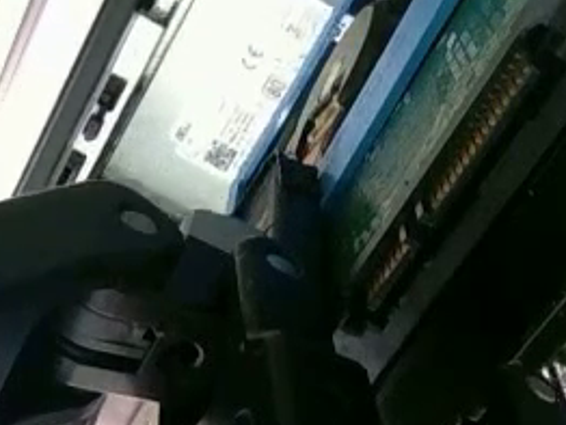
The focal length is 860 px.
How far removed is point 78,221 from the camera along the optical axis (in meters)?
0.106

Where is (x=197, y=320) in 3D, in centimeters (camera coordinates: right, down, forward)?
(-1.1, 1.4, 11.1)

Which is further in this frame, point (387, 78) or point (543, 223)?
point (387, 78)

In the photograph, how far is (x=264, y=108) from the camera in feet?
1.055

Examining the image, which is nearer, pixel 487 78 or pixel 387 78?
pixel 487 78

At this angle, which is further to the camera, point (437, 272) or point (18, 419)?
point (437, 272)

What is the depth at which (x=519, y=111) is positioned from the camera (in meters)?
0.114

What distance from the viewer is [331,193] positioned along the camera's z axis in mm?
154

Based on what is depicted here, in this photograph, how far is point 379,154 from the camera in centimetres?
14.7

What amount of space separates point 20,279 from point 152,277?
21 mm

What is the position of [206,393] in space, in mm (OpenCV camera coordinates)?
(-10, 23, 108)

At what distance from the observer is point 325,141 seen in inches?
6.87

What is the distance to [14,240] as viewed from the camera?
97mm

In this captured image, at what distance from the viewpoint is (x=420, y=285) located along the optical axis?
12.6 centimetres

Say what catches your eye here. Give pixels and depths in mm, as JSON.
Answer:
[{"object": "disk", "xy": [478, 42], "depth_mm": 128}]

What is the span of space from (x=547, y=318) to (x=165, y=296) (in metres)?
0.056

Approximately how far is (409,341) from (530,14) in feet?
0.162

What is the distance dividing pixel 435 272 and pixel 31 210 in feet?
0.187
